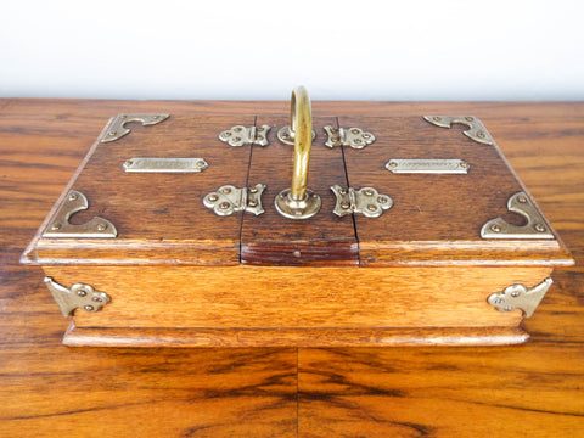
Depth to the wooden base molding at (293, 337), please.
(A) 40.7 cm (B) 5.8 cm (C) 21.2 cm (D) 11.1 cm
A

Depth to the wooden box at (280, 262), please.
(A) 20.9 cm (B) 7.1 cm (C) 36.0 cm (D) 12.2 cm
C

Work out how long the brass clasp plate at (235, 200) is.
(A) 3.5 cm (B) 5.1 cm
A

